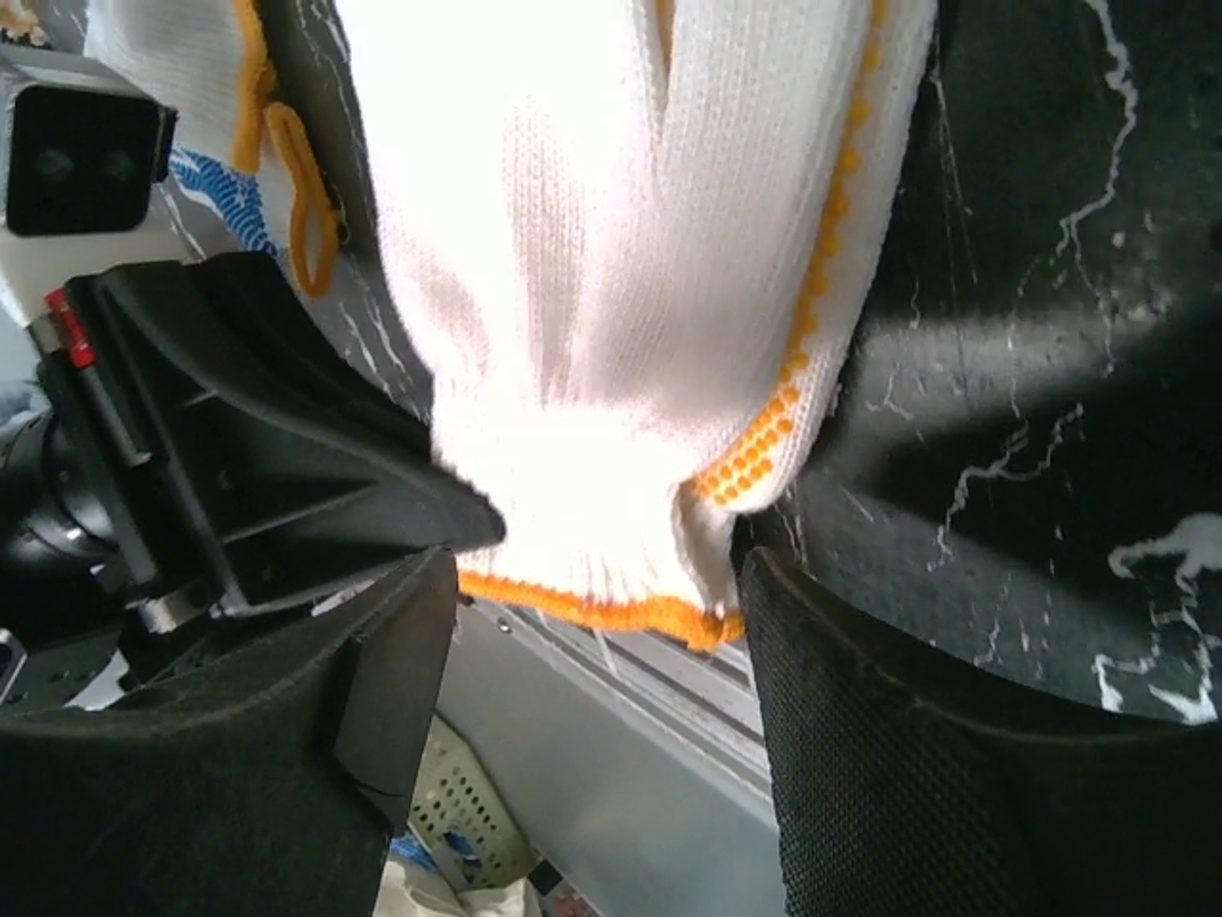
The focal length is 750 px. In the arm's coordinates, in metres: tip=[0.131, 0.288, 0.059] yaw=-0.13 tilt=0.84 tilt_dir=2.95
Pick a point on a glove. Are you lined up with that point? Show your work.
Glove: at (193, 52)
Where the gripper would land if lowered vertically: (673, 512)
Offset right in the image ≈ -0.220 m
Offset up in the image ≈ 0.037 m
Image right, in the arm's axes = (cos(yaw), sin(yaw)) = (cos(-0.13), sin(-0.13)) = (0.992, -0.130)
Image up, in the arm's axes = (-sin(yaw), cos(yaw)) = (0.130, 0.992)
Move = offset right * image right + offset up * image up = -0.220 * (0.992, -0.130) + 0.037 * (0.130, 0.992) = (-0.213, 0.065) m
Target = tip + move = (0.131, 0.288) + (-0.213, 0.065) = (-0.082, 0.353) m
Distance to move = sqrt((-0.213)^2 + 0.065^2) = 0.223 m
Lined up (within 0.02 m)? 0.223 >= 0.02, so no
